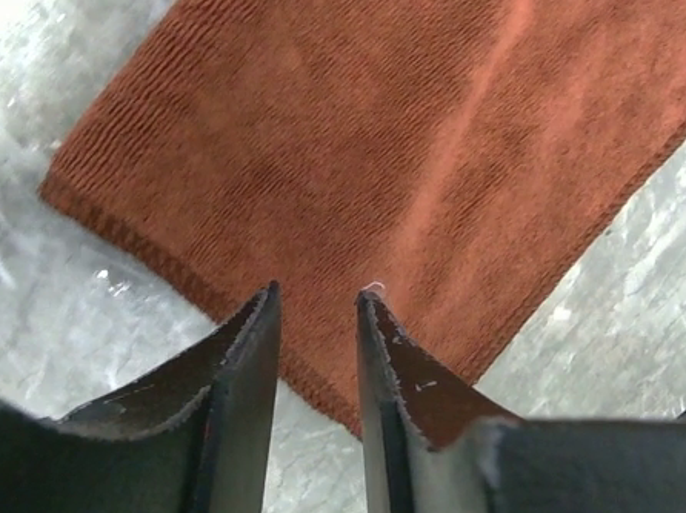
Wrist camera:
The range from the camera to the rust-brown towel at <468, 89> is 7 in.
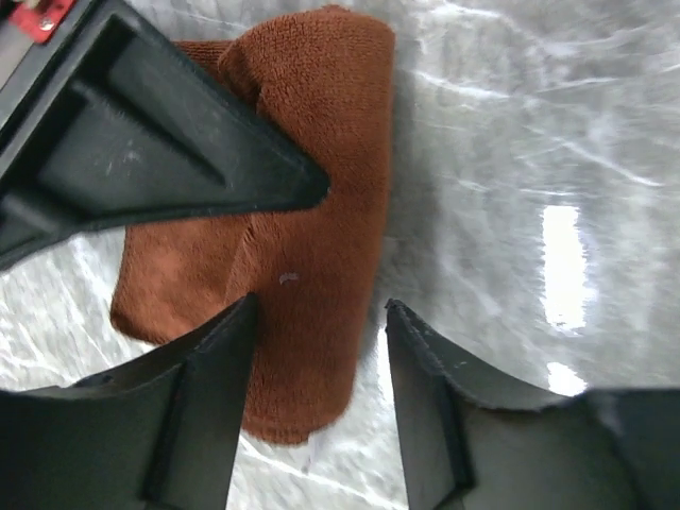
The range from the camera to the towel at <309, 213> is 6 in.
